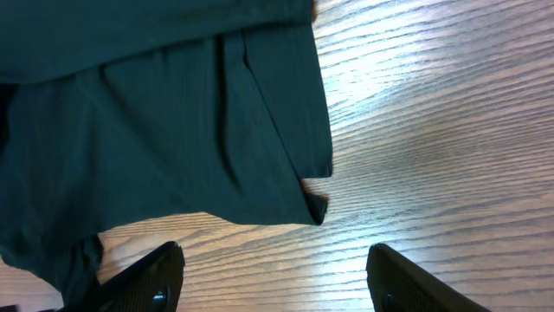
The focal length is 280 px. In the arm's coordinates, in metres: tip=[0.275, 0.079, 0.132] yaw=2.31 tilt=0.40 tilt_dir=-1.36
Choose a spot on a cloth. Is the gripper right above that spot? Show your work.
Cloth: pixel (166, 122)
Spot straight below the gripper: (336, 160)
Offset right in the picture ≈ -0.161 m
Offset up in the picture ≈ 0.024 m
Picture right, in the arm's axes = (cos(yaw), sin(yaw)) = (cos(2.31), sin(2.31)) = (-0.674, 0.739)
Picture up, in the arm's axes = (-sin(yaw), cos(yaw)) = (-0.739, -0.674)
Move = offset right × picture right + offset up × picture up = -0.161 × (-0.674, 0.739) + 0.024 × (-0.739, -0.674) = (0.091, -0.135) m
New position = tip + move = (0.275, 0.079) + (0.091, -0.135) = (0.366, -0.056) m
Length of the move = √(0.091² + (-0.135)²) = 0.163 m
Lined up (within 0.02 m)? 0.163 ≥ 0.02, so no
